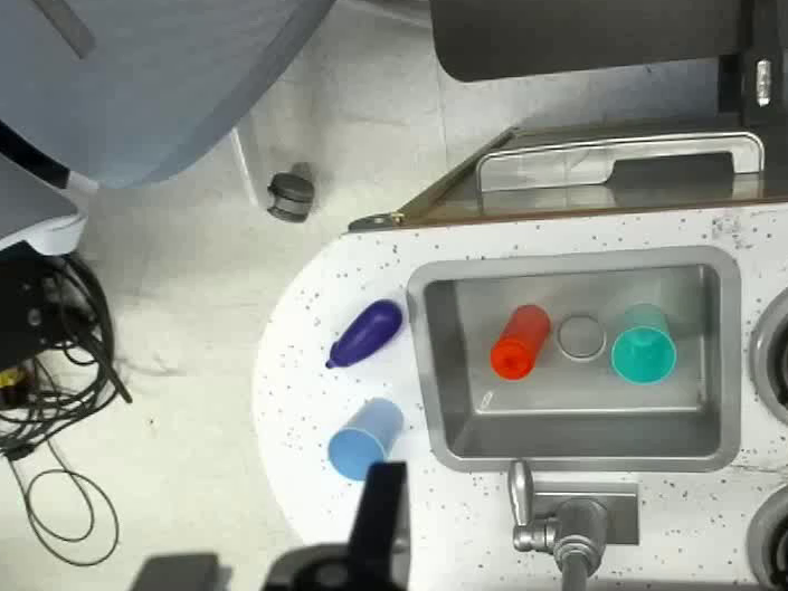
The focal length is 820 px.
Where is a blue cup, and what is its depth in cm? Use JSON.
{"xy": [362, 442], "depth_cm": 64.6}
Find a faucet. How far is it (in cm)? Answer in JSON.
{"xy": [567, 532], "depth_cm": 62.7}
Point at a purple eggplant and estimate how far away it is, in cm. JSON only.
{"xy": [372, 329], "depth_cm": 64.8}
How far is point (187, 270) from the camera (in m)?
1.359
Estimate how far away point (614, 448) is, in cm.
67.6
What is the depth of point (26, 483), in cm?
164.9
